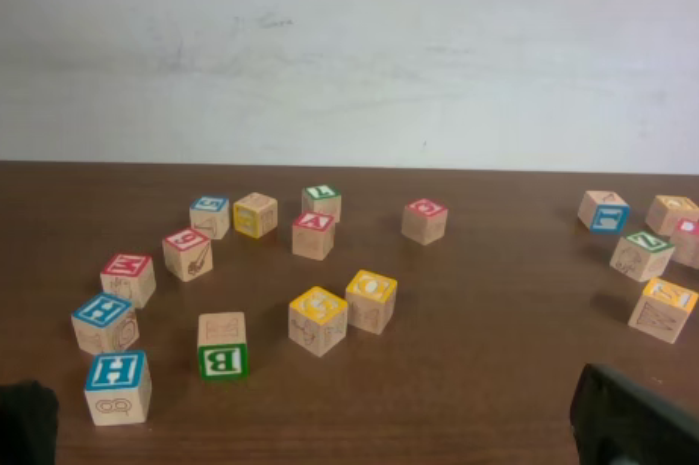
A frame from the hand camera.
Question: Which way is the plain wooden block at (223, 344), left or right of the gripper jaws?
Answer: left

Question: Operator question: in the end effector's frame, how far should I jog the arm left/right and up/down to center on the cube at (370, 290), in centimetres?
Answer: right by 5.1 centimetres and down by 12.1 centimetres

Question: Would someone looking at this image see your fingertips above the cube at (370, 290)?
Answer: no

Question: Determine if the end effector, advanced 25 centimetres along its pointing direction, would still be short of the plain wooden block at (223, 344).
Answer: no

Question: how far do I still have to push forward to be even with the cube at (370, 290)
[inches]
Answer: approximately 8.9 inches

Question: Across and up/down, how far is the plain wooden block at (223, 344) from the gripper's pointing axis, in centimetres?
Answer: left by 4.6 centimetres and down by 12.4 centimetres

